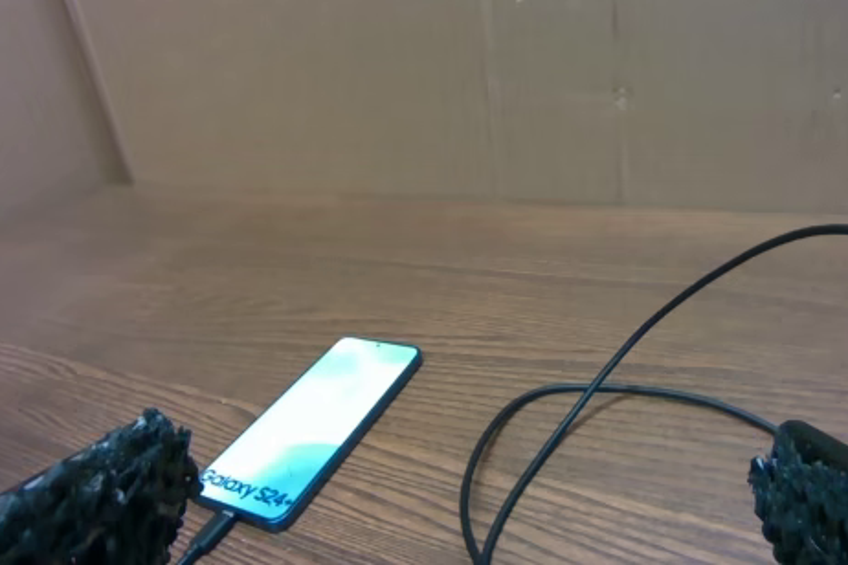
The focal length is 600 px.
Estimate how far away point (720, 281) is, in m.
0.48
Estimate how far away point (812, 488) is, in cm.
8.2
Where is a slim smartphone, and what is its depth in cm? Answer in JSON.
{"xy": [274, 466], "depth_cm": 34.9}
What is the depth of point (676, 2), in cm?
54.7
